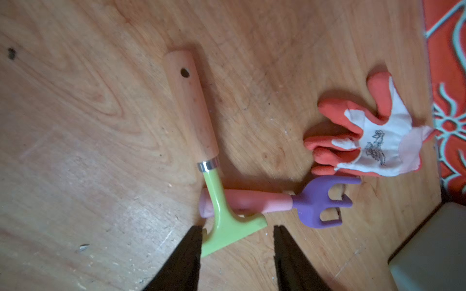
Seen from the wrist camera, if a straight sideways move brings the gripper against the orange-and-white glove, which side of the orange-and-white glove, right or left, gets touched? left
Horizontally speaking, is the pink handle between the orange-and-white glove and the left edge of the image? yes
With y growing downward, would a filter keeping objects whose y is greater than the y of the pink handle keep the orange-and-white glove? no
